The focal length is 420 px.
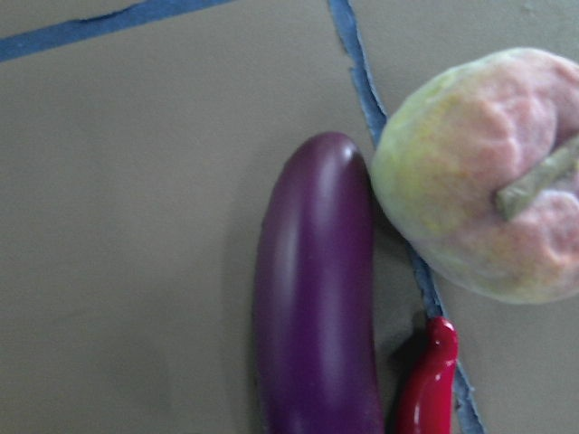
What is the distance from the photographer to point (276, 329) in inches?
5.40

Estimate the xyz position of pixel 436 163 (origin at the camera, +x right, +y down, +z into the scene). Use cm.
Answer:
(4.0, -1.5, 11.5)

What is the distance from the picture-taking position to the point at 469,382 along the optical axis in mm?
171

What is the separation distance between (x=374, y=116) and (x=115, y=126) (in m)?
0.109

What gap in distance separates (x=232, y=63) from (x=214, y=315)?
106 millimetres

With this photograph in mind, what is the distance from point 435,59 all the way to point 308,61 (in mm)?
55

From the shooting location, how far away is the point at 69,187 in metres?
0.173

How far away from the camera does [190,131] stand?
0.579 ft

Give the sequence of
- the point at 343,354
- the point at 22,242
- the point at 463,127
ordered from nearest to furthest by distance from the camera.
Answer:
the point at 463,127 → the point at 343,354 → the point at 22,242

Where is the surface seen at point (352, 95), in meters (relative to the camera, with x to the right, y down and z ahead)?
(0.027, -0.053, 0.180)

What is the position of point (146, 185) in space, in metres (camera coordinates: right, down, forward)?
(-0.059, -0.014, 0.174)

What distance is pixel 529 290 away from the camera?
11.7cm

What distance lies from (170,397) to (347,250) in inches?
3.67

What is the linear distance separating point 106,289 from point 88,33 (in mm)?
109

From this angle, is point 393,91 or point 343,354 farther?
point 393,91

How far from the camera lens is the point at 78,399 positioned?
0.166m

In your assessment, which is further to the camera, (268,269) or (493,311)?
(493,311)

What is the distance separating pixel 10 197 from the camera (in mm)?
172

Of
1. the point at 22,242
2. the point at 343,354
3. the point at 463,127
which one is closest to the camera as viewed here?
the point at 463,127

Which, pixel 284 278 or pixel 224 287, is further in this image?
pixel 224 287

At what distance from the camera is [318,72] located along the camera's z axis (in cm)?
18.0

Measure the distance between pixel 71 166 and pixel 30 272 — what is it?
46 millimetres

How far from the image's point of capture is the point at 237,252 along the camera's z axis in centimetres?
17.3
